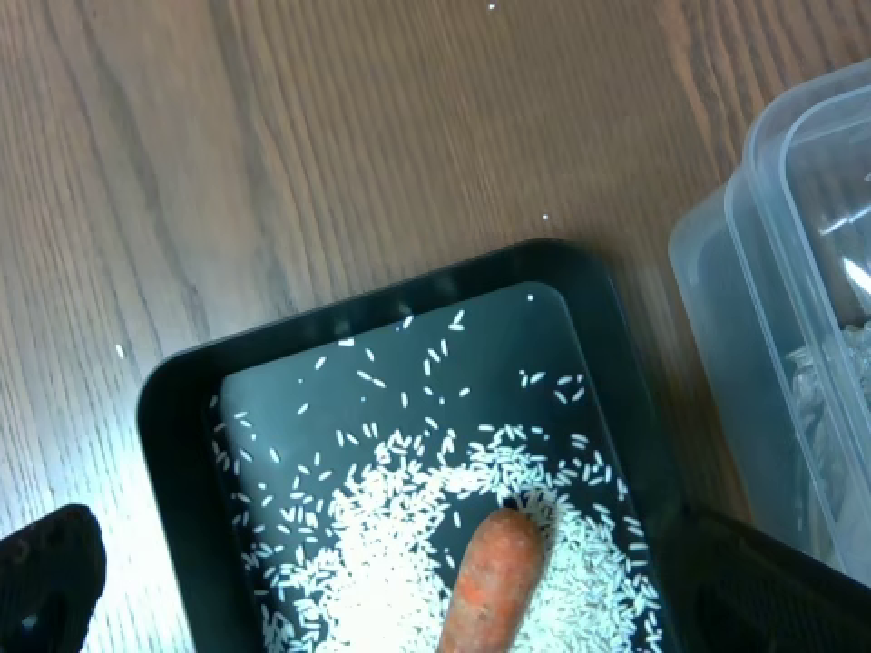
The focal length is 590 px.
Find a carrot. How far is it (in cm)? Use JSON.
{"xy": [501, 568], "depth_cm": 22.1}
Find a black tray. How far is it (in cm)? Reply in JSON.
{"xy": [574, 336], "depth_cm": 24.6}
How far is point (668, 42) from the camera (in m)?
0.250
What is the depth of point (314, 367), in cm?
26.0
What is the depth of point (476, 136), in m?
0.259
